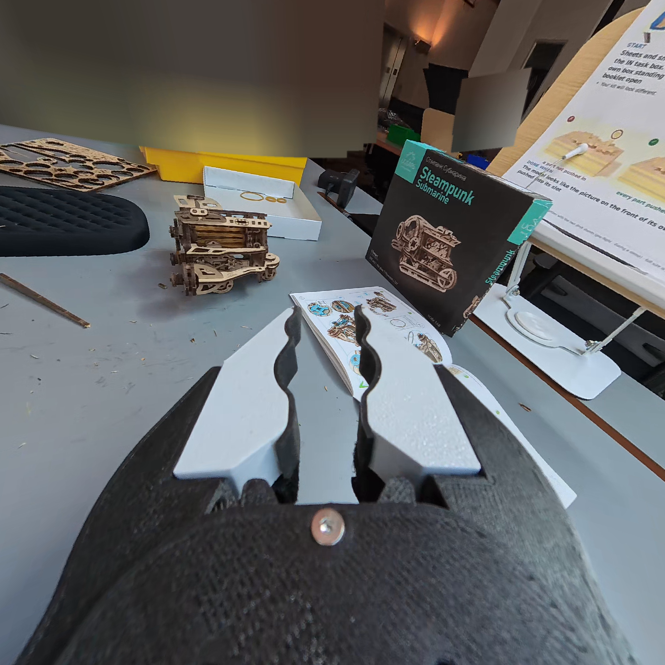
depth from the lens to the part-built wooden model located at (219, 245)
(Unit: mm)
It's roughly 280 millimeters from the lens.
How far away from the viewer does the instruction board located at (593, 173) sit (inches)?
The camera is 12 inches from the instruction board located at (593, 173).
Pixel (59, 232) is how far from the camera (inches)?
Maybe 11 inches.
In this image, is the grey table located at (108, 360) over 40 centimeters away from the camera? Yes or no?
No
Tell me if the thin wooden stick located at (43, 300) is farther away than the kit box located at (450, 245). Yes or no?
No
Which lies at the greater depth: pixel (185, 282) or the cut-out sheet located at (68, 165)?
The cut-out sheet located at (68, 165) is the more distant one.
